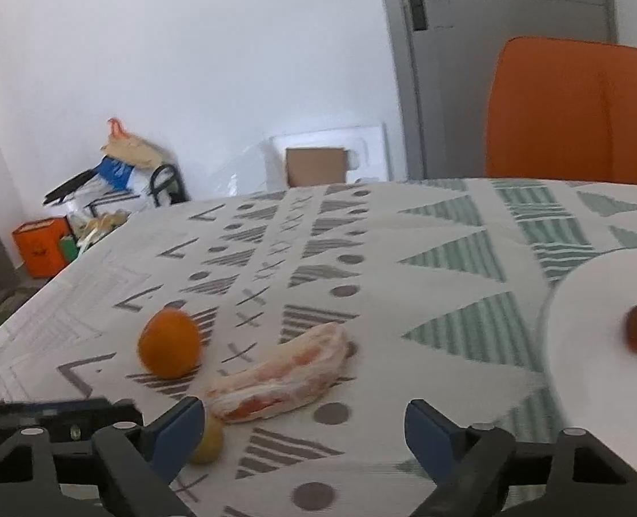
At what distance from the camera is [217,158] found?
182.6 centimetres

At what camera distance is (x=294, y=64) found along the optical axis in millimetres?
1555

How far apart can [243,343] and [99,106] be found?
78.51 inches

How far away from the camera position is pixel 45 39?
1626 mm

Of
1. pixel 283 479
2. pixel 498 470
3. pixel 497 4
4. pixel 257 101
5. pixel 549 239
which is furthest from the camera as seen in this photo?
pixel 257 101

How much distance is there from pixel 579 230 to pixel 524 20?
4.559 ft

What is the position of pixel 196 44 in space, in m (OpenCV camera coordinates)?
(-0.495, -0.907, 1.572)

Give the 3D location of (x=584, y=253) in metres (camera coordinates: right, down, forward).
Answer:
(0.204, -0.009, 0.282)

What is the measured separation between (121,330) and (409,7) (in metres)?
1.512

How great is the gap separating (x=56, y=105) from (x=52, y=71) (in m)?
0.194

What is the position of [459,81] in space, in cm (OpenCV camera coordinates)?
(52.5, -67.1, 144.7)

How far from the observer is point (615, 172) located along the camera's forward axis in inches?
23.17

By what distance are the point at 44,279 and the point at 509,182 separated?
8.585 ft

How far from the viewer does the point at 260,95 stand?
1.647m

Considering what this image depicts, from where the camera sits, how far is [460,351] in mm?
222

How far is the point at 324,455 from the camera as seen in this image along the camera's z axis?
0.598ft

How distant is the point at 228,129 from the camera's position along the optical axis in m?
1.747

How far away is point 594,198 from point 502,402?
28.7 cm

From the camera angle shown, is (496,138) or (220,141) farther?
(220,141)

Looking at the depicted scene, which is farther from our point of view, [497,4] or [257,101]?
[257,101]

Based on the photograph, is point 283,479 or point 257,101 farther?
point 257,101

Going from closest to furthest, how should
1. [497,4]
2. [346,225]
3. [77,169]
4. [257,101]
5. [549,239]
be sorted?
[549,239] → [346,225] → [497,4] → [257,101] → [77,169]

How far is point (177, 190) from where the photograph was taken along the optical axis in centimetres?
188.8
